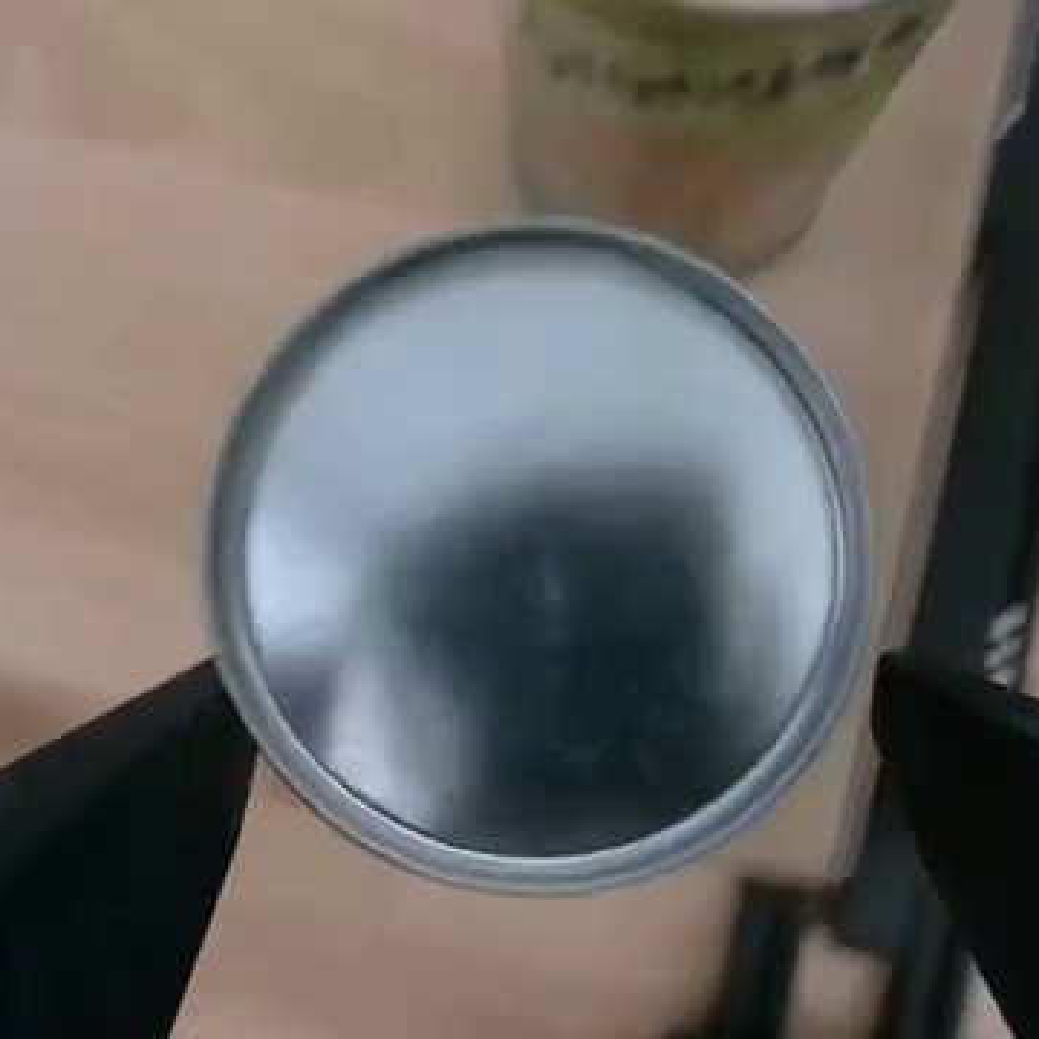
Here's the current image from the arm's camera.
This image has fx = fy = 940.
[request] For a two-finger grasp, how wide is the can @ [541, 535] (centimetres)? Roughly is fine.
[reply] 7 cm
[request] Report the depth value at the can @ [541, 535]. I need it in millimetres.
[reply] 96 mm
